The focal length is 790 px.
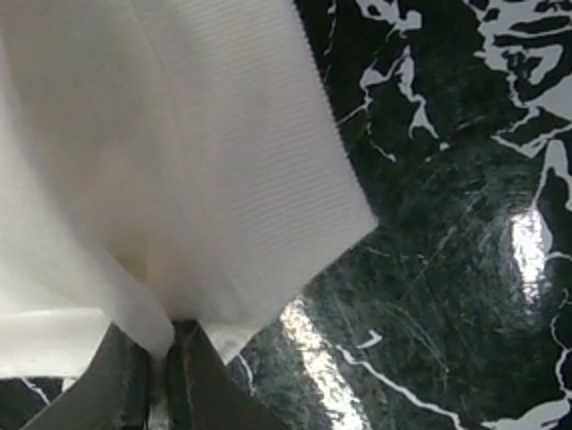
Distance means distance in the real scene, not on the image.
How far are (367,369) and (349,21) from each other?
0.273 ft

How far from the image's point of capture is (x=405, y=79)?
13.0 cm

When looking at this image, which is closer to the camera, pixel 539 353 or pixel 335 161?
pixel 335 161

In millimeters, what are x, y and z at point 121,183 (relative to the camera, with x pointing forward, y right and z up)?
(137, -29, 6)

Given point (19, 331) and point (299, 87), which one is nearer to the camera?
point (299, 87)

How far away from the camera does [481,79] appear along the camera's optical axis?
0.424 ft

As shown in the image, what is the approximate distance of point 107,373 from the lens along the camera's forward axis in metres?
0.107

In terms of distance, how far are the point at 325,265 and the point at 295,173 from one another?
0.023m

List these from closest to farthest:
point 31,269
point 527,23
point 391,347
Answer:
point 527,23 → point 31,269 → point 391,347

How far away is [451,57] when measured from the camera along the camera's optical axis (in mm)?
127

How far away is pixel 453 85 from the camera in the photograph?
13.0cm

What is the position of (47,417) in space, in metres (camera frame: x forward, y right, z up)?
(0.091, -0.029, -0.024)

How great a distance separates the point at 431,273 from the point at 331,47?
0.052 m

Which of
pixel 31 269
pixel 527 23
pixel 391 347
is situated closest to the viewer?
pixel 527 23

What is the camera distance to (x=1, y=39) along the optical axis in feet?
0.405

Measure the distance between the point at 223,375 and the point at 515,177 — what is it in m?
0.064

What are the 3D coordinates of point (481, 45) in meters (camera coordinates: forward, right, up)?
(0.126, 0.029, 0.026)

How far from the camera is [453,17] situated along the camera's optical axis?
0.404 ft

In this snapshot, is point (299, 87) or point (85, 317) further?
point (85, 317)

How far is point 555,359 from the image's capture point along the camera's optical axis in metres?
0.169

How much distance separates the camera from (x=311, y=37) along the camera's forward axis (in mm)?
127

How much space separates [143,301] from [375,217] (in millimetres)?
46
